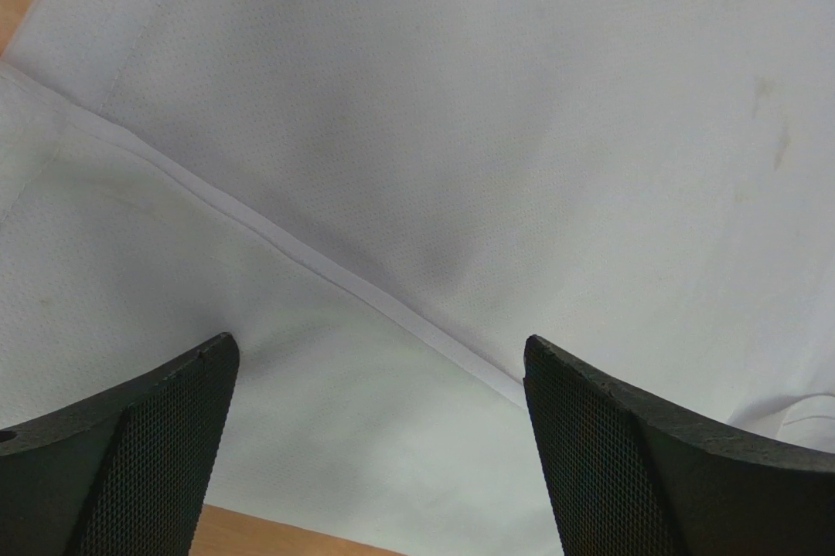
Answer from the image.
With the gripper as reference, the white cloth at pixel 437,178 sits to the right.
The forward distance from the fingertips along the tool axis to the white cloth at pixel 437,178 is 1.8 inches.
